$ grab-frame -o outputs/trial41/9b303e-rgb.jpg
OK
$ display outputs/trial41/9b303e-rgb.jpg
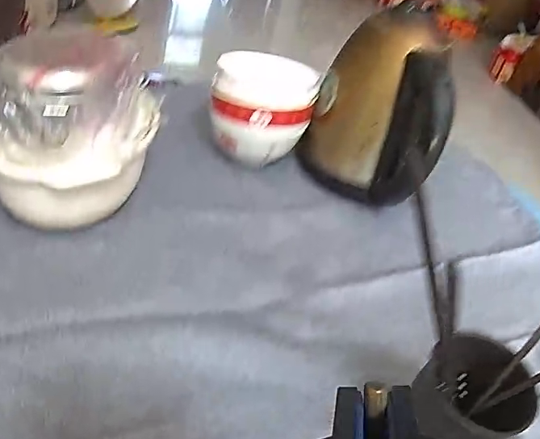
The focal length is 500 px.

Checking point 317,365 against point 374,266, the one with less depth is point 317,365.
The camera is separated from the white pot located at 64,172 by 38.3cm.
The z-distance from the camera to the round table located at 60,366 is 33.9cm.
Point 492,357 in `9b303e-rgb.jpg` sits 30.3cm from the camera.
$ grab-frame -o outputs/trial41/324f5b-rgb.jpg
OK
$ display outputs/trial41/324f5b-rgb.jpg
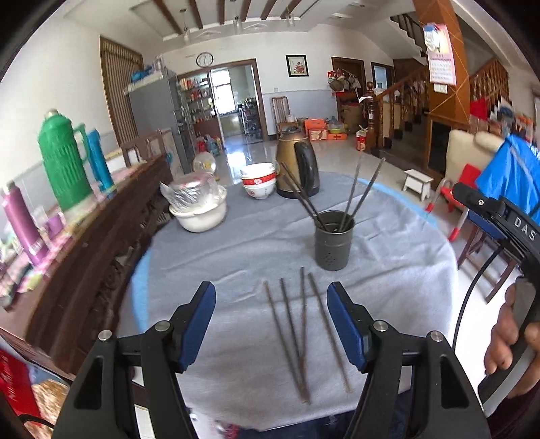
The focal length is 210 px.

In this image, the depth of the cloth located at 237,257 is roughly 49.0cm.
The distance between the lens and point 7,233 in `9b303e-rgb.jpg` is 42.9cm.
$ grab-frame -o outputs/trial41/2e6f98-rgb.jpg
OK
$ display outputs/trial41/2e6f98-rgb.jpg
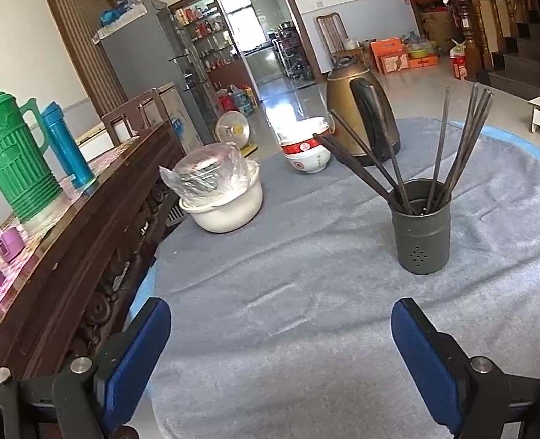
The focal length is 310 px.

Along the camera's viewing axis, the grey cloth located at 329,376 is 30.6cm out.
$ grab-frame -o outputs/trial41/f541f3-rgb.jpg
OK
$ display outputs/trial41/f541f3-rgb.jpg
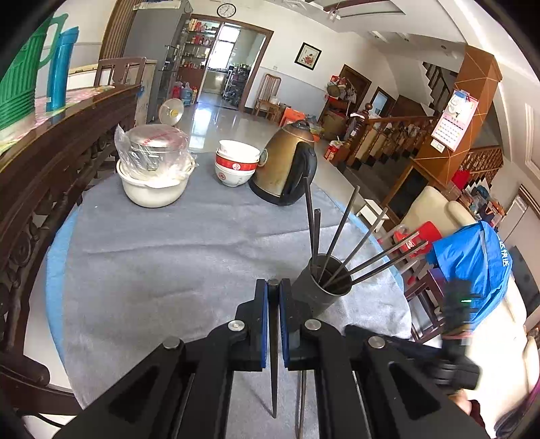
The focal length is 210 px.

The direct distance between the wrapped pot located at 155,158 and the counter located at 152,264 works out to 19.1cm.
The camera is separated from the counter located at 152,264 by 31.6cm.
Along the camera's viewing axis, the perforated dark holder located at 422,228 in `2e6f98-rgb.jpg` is 32.3cm out.
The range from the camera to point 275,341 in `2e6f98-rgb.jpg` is 37.3cm.
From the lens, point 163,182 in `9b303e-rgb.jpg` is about 52.8cm away.
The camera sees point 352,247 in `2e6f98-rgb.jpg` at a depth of 46.2cm.
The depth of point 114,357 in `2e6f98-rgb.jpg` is 7.8cm.
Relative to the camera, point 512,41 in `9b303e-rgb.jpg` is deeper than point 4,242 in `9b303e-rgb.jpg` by 255.1cm.
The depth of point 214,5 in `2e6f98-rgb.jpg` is 378.6cm.
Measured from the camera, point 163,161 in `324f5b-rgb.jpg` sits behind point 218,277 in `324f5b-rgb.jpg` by 41.0cm.
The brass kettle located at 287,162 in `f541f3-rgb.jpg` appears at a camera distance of 50.2cm.
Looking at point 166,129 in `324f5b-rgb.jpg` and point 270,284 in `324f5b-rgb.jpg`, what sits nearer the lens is point 270,284 in `324f5b-rgb.jpg`.
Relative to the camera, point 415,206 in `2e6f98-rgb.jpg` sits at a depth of 38.2cm.
